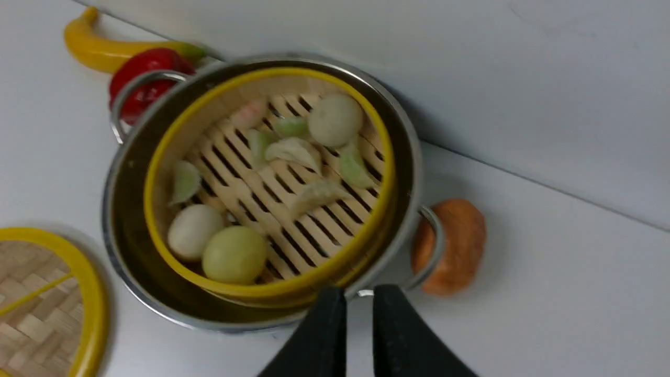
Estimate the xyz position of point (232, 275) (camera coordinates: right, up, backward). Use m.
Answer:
(-0.090, -0.063, -0.380)

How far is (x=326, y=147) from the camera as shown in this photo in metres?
0.444

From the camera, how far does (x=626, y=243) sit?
0.452 m

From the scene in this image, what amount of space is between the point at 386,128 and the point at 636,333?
0.929 ft

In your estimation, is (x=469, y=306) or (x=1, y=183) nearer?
(x=469, y=306)

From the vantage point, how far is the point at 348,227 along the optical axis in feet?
1.355

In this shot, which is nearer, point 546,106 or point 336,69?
point 546,106

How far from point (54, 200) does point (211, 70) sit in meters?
0.214

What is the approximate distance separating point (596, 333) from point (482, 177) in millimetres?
174

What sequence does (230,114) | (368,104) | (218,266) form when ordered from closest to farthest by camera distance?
(218,266), (368,104), (230,114)

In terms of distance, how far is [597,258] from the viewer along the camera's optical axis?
1.467 ft

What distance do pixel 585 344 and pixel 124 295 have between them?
0.419 meters

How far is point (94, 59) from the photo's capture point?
519 millimetres

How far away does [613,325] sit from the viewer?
42.1 centimetres

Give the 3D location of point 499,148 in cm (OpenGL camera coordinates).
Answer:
(15.8, 5.0, -48.6)

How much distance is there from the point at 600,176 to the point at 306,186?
27.2cm

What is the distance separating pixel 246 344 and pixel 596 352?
12.07 inches

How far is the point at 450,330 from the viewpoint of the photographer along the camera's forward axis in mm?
426

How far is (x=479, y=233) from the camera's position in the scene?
15.96 inches

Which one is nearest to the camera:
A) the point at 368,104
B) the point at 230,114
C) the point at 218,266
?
the point at 218,266

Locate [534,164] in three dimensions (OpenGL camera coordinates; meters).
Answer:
(0.190, 0.033, -0.479)

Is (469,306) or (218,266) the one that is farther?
(469,306)

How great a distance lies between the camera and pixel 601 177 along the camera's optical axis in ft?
1.451
